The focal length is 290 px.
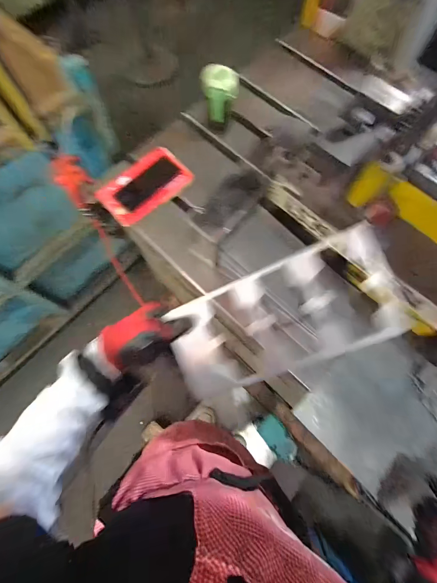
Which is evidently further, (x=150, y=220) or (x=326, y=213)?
(x=150, y=220)

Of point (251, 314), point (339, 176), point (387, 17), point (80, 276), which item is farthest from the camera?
point (80, 276)

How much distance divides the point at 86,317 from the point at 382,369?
153.7 cm

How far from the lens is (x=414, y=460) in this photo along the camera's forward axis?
0.51m

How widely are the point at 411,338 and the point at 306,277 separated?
1.392 feet

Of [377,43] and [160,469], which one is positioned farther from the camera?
[377,43]

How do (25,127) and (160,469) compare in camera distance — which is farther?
(25,127)

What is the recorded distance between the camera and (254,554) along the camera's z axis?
20.7 centimetres

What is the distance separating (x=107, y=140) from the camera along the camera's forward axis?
0.91 metres

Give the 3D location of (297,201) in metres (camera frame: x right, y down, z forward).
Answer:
(0.144, -0.164, 0.524)

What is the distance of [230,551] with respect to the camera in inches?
7.81

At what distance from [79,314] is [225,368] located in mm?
1467

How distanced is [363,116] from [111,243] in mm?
1211

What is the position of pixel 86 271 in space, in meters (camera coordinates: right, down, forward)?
(-0.654, -0.100, 1.419)

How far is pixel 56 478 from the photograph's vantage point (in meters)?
0.32

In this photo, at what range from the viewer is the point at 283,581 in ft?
0.65

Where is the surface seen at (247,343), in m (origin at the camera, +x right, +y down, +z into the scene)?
(0.035, 0.063, 0.346)

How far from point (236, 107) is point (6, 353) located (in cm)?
148.6

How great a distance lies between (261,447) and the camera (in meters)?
1.23

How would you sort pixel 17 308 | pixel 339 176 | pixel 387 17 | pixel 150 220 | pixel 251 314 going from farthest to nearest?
pixel 17 308 → pixel 387 17 → pixel 150 220 → pixel 339 176 → pixel 251 314

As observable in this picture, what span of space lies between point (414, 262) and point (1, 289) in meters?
1.33

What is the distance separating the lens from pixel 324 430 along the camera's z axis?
1.758 feet

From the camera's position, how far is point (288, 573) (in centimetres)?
20.7
